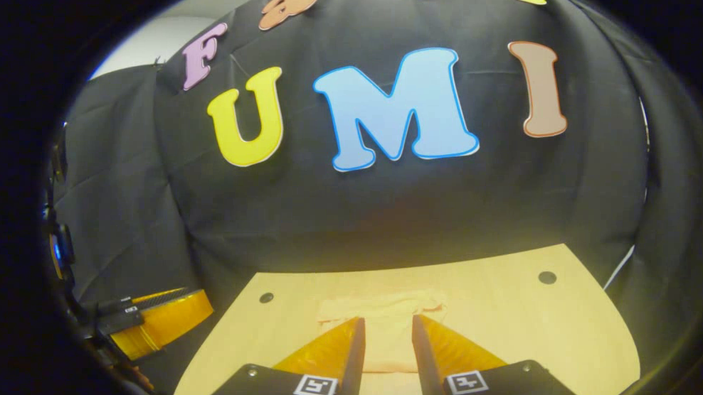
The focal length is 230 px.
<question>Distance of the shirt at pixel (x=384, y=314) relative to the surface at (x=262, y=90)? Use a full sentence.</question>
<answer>Between the surface at (x=262, y=90) and the shirt at pixel (x=384, y=314), the distance is 783 millimetres.</answer>
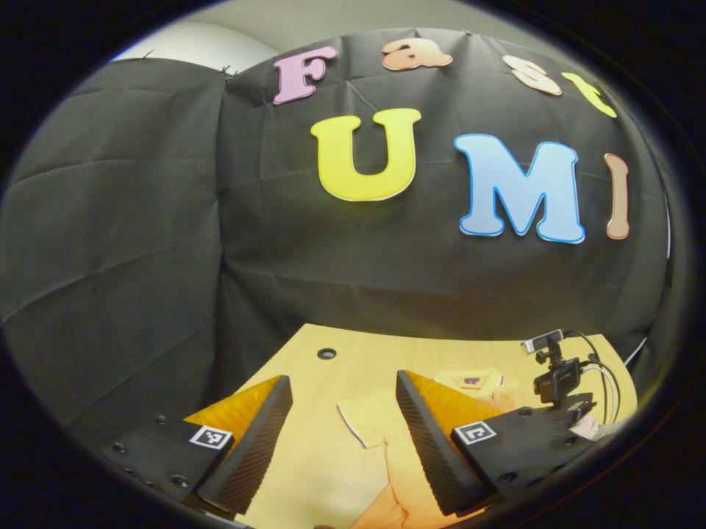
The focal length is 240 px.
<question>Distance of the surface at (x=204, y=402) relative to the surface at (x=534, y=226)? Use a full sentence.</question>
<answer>Between the surface at (x=534, y=226) and the surface at (x=204, y=402), the distance is 1442 millimetres.</answer>
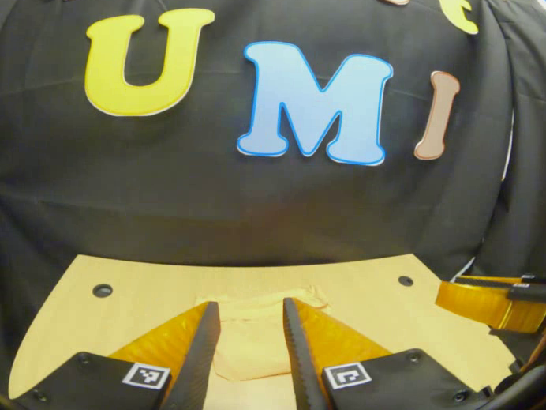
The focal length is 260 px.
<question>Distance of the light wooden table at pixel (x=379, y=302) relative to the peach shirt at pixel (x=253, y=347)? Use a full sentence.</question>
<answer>Between the peach shirt at pixel (x=253, y=347) and the light wooden table at pixel (x=379, y=302), the distance is 425 millimetres.</answer>
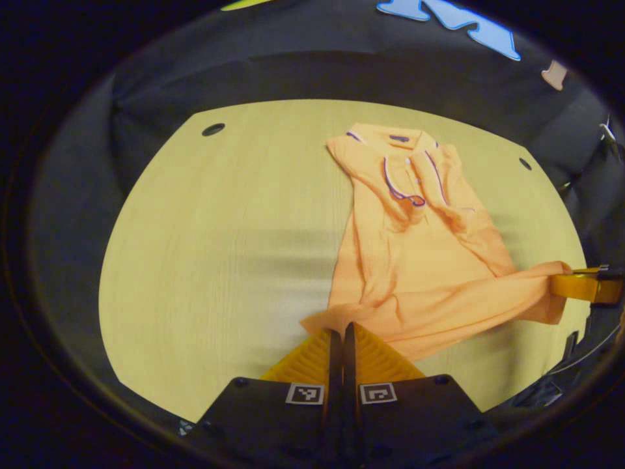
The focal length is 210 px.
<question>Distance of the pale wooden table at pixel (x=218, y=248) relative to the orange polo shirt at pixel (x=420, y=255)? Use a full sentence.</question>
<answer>Between the orange polo shirt at pixel (x=420, y=255) and the pale wooden table at pixel (x=218, y=248), the distance is 266 millimetres.</answer>
